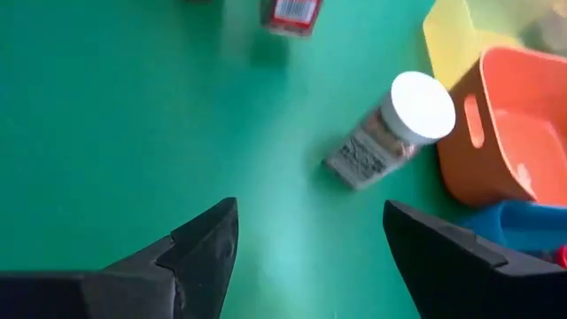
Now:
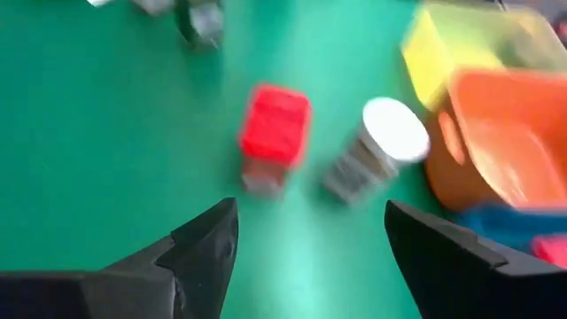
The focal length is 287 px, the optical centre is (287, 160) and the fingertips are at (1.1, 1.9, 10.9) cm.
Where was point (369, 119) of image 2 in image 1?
[397, 93]
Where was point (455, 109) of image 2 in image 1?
[485, 89]
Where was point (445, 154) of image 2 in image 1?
[464, 141]
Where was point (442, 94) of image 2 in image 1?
[469, 72]
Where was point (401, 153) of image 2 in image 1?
[429, 133]
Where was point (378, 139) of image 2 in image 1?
[403, 116]
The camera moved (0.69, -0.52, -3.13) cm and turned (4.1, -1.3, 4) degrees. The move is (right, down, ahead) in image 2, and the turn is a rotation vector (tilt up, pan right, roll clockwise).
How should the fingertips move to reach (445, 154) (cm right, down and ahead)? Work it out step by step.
In image 1: (464, 141)
Lens distortion: small
Corrected for the turn = (464, 141) rotated by (-4.1, 1.3, -4) degrees = (471, 149)
Disparity in x = 471 - 445 = 26 px
Pixels from centre = 471 - 287 = 184 px
Depth = (focal length × move right - pixels from centre × move ahead) / disparity = (287 × 0.69 - 184 × (-3.13)) / 26 = (198.03 - (-575.92)) / 26 = 773.95 / 26 = 29.8 cm
Right of the camera = (x - centre x) × depth / focal length = (445 - 287) × 29.8 / 287 = 16.4 cm
Down from the camera = (y - centre y) × depth / focal length = (154 - 160) × 29.8 / 287 = -0.6 cm
Offset = (right, down, depth) - fingertips = (16.4, -0.6, 29.8) - (1.1, 1.9, 10.9) = (15.3, -2.5, 18.9) cm
Is that point where the fingertips would close? no
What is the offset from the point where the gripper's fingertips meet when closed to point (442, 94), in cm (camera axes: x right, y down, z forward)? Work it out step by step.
In image 1: (469, 72)
Lens distortion: small
Corrected for the turn = (469, 72) rotated by (-4.1, 1.3, -4) degrees = (468, 80)
Disparity in x = 468 - 442 = 26 px
Pixels from centre = 468 - 287 = 181 px
Depth = (focal length × move right - pixels from centre × move ahead) / disparity = (287 × 0.69 - 181 × (-3.13)) / 26 = (198.03 - (-566.53)) / 26 = 764.56 / 26 = 29.4 cm
Right of the camera ≈ 16.0 cm
Down from the camera ≈ -6.9 cm
Offset = (right, down, depth) - fingertips = (16.0, -6.9, 29.4) - (1.1, 1.9, 10.9) = (14.9, -8.8, 18.5) cm
Is that point where the fingertips would close? no
